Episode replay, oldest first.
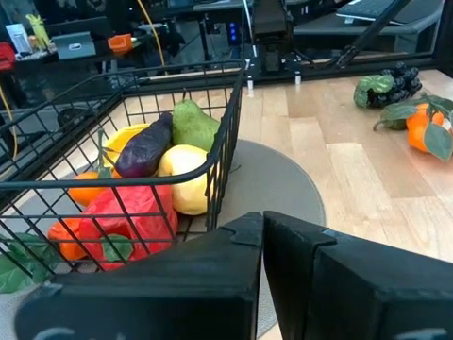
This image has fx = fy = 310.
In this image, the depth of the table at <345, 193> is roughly 34.1cm.
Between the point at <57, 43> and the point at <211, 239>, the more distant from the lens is the point at <57, 43>.
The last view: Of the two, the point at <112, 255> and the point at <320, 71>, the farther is the point at <320, 71>.
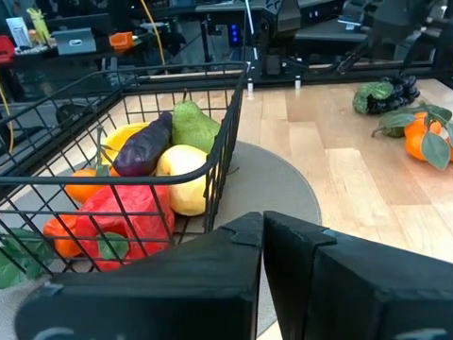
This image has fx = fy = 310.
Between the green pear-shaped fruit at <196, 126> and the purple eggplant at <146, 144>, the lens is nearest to the purple eggplant.
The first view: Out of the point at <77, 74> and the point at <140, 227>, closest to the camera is the point at <140, 227>.
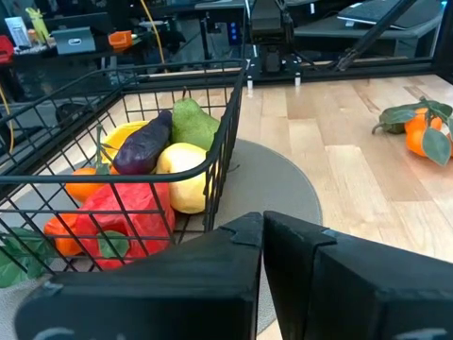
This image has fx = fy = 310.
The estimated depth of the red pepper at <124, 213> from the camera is 22.2cm.
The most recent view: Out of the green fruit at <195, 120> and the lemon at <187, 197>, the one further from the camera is the green fruit.
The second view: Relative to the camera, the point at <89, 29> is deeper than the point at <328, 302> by 190.6cm.
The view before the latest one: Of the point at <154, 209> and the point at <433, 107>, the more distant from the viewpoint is the point at <433, 107>.
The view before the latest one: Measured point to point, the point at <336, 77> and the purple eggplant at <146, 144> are 54.1cm apart.
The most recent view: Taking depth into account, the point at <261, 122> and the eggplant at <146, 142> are 27.1cm apart.
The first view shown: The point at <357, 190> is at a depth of 34.5cm.
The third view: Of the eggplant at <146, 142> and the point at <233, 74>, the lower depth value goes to the eggplant at <146, 142>.
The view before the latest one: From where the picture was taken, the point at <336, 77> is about 69.7cm away.
